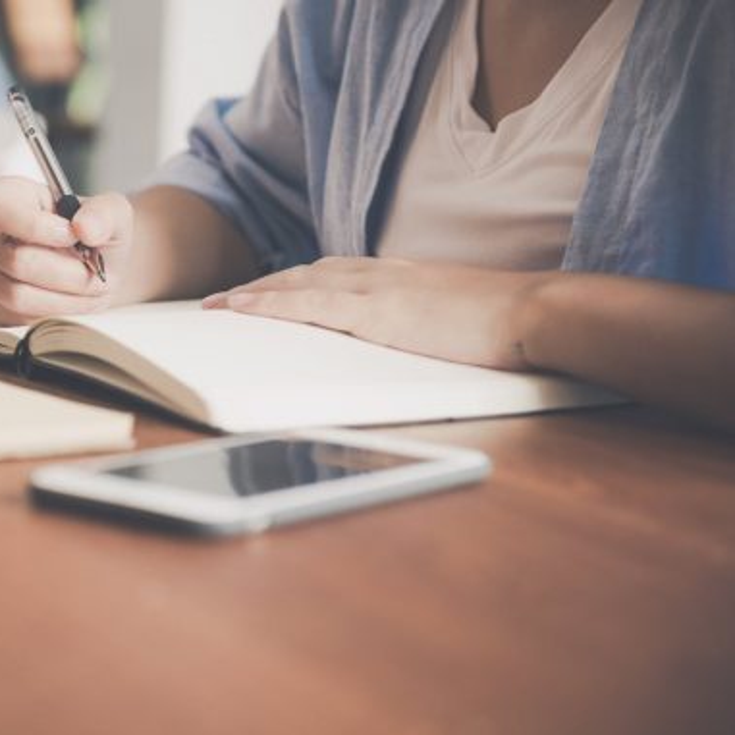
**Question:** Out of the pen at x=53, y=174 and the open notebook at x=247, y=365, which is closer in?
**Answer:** The open notebook.

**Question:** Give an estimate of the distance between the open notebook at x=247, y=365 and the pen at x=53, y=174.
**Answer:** 205 mm.

